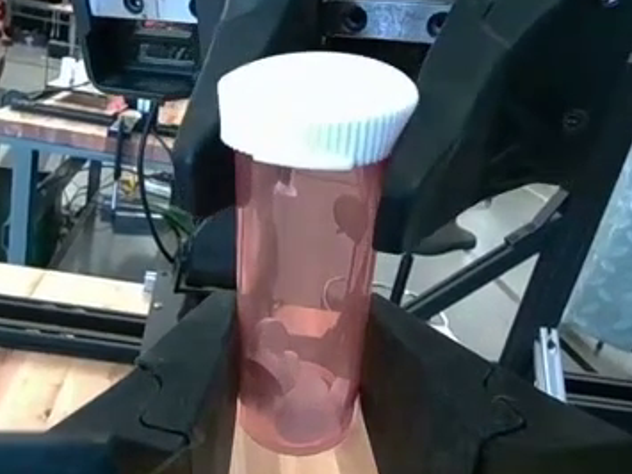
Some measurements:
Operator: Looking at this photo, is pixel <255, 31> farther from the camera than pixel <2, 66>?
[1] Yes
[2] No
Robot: 2
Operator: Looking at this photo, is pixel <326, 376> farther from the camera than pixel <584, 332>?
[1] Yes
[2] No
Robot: 2
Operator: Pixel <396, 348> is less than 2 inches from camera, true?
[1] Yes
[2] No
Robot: 2
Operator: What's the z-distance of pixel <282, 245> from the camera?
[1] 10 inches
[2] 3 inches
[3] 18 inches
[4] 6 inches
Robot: 2
